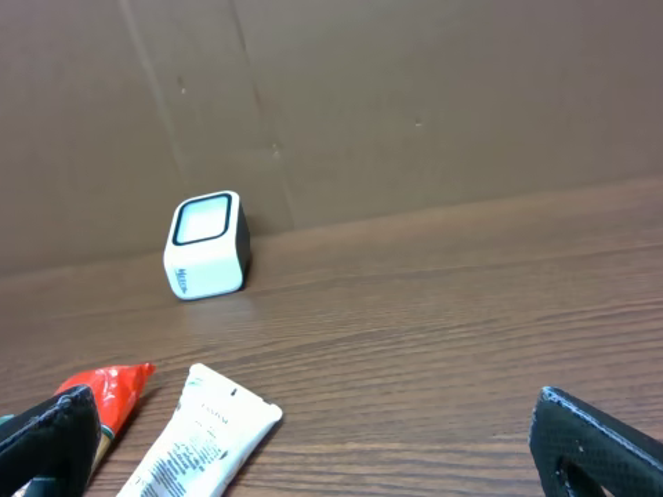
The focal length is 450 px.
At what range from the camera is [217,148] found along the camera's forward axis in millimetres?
629

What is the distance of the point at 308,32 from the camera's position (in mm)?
548

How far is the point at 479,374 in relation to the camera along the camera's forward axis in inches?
13.44

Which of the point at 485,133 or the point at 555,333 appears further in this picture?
the point at 485,133

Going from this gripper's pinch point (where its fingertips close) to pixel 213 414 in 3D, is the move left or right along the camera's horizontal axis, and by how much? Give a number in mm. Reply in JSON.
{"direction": "left", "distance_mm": 76}

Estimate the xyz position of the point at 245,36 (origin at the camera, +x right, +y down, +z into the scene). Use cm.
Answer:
(-10.9, -26.7, 55.8)

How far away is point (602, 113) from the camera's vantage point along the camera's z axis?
55.3 centimetres

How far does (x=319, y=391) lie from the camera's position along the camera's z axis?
1.182 feet

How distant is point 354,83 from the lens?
0.57 m

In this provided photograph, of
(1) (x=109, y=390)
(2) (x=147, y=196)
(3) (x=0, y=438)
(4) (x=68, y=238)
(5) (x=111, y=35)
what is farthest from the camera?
(4) (x=68, y=238)

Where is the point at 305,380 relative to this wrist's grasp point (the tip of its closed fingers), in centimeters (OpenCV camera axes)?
(-1.7, 7.6, 28.0)

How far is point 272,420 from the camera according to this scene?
328 millimetres

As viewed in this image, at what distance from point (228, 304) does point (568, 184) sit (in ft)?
1.51

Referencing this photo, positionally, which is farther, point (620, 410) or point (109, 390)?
point (109, 390)

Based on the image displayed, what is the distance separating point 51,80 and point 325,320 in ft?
1.72

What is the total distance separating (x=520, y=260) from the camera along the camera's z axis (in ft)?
1.54

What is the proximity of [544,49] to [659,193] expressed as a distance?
0.21 meters

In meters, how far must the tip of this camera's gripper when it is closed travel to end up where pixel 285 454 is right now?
0.24

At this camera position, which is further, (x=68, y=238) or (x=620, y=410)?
(x=68, y=238)

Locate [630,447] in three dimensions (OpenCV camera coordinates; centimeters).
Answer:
(4.5, 3.0, 6.9)

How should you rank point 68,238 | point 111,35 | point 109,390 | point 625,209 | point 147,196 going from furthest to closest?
1. point 68,238
2. point 147,196
3. point 111,35
4. point 625,209
5. point 109,390

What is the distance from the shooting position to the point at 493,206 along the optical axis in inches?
23.37

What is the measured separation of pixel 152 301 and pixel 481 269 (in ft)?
1.29

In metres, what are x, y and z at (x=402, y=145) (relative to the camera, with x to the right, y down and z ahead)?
(0.094, -0.137, 0.599)

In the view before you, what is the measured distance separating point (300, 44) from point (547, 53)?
0.962ft

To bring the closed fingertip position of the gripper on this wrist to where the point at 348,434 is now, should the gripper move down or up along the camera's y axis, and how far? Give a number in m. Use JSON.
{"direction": "down", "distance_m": 0.097}

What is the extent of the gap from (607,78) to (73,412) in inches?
24.74
